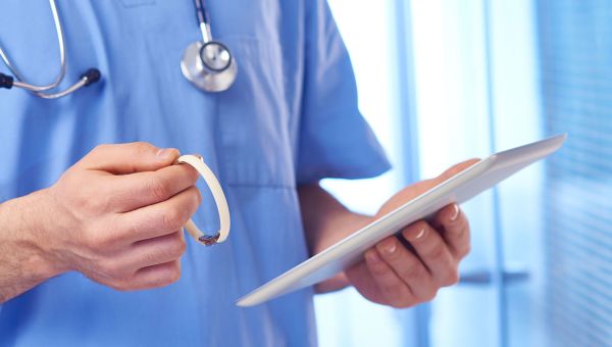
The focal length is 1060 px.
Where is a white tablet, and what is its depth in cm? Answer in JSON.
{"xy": [405, 217], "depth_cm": 73.2}
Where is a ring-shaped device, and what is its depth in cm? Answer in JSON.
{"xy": [217, 200], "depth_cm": 67.4}
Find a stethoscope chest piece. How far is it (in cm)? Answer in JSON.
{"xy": [209, 65], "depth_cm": 82.4}
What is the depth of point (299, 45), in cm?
96.5
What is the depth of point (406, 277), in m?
0.879
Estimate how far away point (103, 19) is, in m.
0.804
